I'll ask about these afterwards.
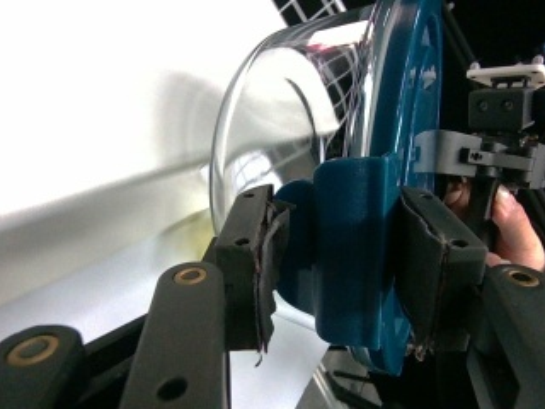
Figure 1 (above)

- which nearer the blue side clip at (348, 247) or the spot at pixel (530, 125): blue side clip at (348, 247)
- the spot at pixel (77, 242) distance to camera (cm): 31
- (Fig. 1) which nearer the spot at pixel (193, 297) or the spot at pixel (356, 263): spot at pixel (193, 297)
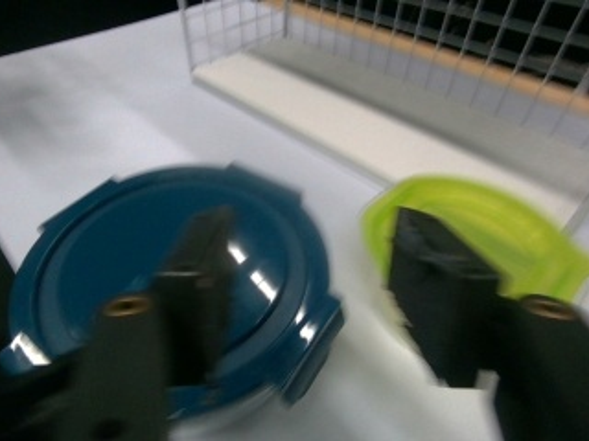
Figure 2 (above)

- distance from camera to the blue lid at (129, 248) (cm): 20
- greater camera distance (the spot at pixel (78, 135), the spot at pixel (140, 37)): spot at pixel (140, 37)
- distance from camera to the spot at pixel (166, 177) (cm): 23
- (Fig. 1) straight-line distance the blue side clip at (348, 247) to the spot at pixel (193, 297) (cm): 4
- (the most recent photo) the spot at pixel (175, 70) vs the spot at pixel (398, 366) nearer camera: spot at pixel (398, 366)
